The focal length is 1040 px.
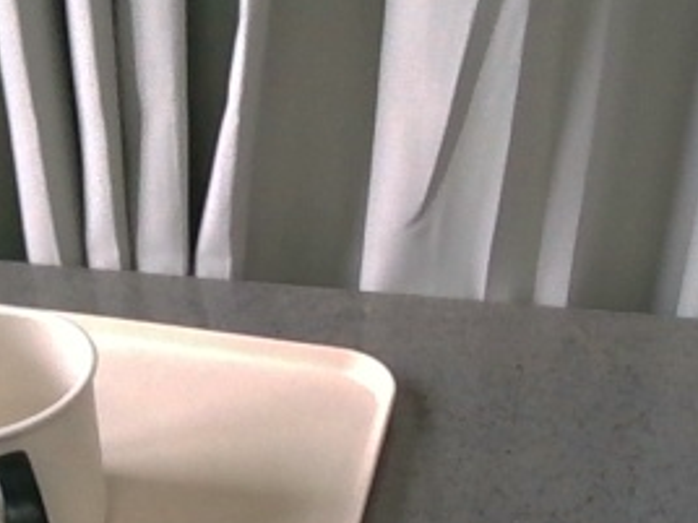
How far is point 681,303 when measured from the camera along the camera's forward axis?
2.075ft

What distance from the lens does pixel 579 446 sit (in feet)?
1.68

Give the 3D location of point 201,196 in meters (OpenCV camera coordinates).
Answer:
(-0.091, -0.040, 0.644)

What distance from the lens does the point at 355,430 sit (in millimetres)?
517

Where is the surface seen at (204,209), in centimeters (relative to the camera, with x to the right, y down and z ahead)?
(-8.9, -3.1, 64.0)

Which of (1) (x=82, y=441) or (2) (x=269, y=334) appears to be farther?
(2) (x=269, y=334)

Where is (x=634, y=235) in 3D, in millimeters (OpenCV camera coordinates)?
(168, -14, 630)

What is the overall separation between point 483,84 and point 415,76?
1.41 inches

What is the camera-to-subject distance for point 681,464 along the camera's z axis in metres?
0.50

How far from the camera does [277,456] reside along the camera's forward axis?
496mm

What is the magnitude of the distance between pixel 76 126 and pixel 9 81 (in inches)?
1.87

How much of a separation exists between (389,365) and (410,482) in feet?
0.33

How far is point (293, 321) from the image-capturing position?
2.014 feet

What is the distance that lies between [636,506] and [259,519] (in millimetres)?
172

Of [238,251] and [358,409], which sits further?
[238,251]

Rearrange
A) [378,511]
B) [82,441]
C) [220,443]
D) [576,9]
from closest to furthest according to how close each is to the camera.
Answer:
1. [82,441]
2. [378,511]
3. [220,443]
4. [576,9]

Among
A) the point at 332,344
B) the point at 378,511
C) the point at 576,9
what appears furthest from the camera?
the point at 332,344

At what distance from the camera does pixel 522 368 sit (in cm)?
57.4

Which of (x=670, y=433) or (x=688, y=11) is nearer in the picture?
(x=670, y=433)

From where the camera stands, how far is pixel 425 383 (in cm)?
55.8

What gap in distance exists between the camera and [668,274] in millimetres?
639

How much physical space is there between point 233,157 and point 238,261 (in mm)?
74

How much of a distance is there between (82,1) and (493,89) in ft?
0.74
